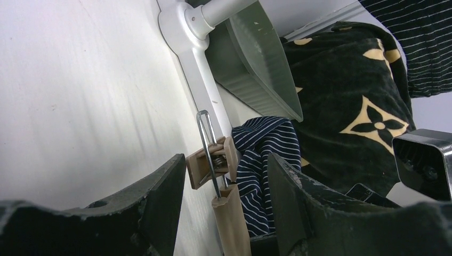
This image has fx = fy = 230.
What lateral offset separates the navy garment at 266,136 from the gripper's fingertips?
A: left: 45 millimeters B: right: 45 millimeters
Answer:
B: right: 45 millimeters
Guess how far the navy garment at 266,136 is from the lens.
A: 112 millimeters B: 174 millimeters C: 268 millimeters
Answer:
C: 268 millimeters
